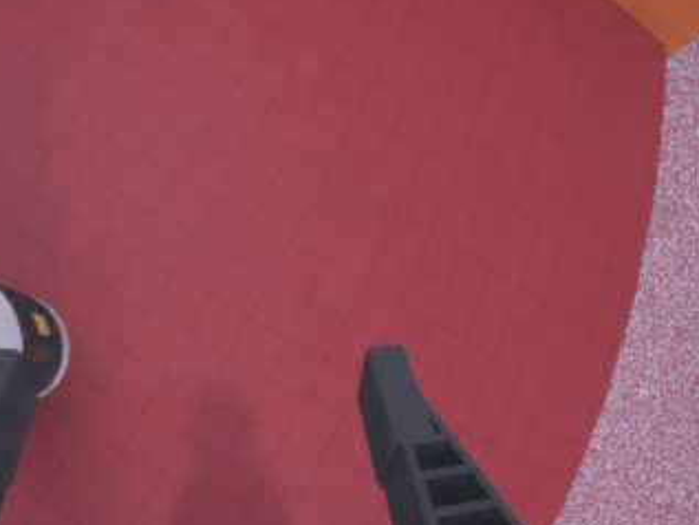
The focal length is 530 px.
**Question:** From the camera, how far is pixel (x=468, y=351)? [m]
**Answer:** 0.334m

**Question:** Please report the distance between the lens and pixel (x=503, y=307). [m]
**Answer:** 0.347m

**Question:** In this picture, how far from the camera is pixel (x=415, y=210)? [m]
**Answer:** 0.338m

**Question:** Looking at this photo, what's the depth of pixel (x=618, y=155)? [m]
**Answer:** 0.409m

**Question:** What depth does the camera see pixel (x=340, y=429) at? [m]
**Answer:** 0.301m

